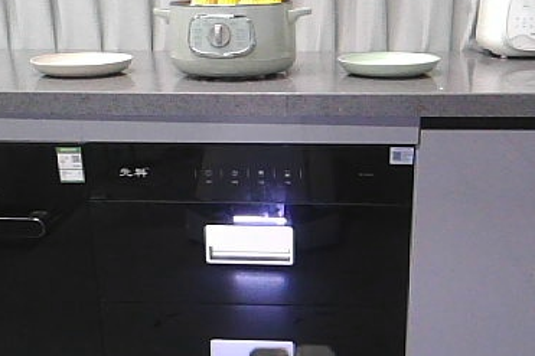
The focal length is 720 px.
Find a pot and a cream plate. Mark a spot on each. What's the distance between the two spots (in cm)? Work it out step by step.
Pot: at (245, 41), depth: about 128.2 cm
Cream plate: at (72, 64), depth: about 136.7 cm
Difference in the image plane: about 33.5 cm
Depth difference = 136.7 - 128.2 = 8.5 cm
Distance = sqrt(difference in the image plane^2 + depth difference^2) = sqrt(33.5^2 + 8.5^2) = 34.6 cm
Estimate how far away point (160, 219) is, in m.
1.314
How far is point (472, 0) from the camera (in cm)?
172.9
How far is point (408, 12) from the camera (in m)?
1.766
